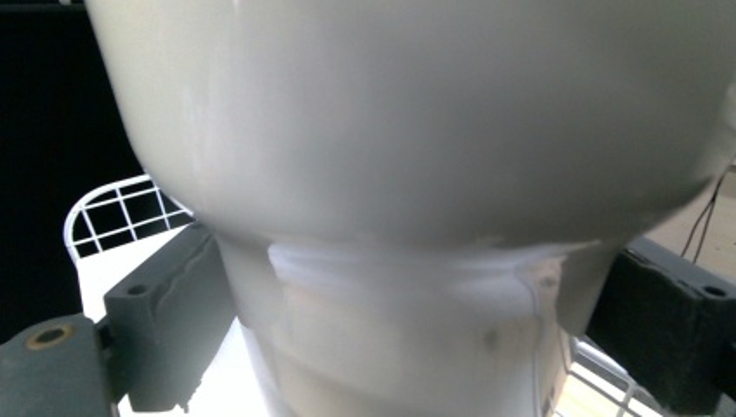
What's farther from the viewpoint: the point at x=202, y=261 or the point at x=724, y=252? the point at x=724, y=252
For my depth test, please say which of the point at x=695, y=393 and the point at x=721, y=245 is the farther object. the point at x=721, y=245
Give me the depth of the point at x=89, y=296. 24.8 cm
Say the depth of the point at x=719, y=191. 116.3 cm
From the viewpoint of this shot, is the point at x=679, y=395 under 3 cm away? no
